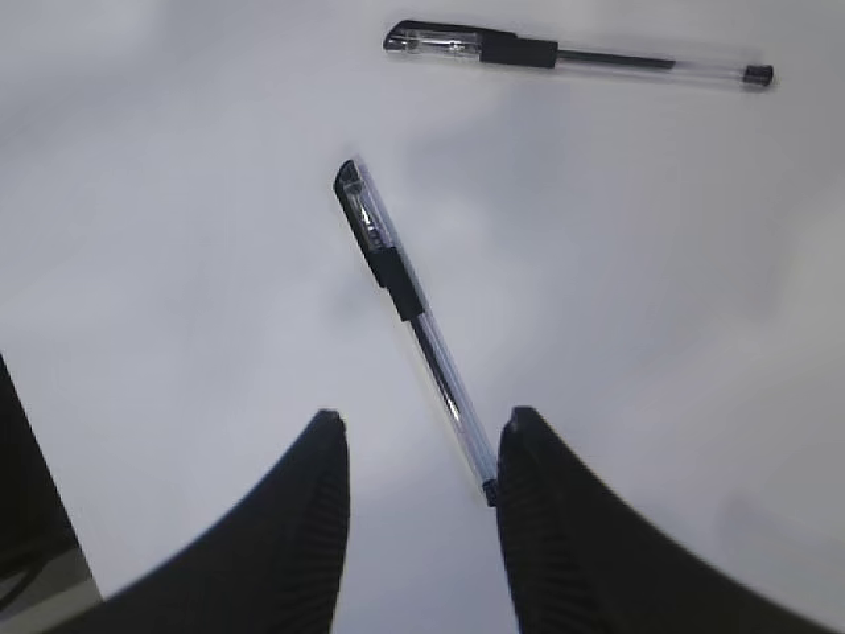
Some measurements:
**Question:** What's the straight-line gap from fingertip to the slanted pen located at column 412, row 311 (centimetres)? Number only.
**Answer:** 14.3

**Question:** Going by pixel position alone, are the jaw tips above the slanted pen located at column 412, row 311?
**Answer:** no

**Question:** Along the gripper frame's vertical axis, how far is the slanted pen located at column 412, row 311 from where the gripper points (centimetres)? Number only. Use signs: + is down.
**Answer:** 4.3

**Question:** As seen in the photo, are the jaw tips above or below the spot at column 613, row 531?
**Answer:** above

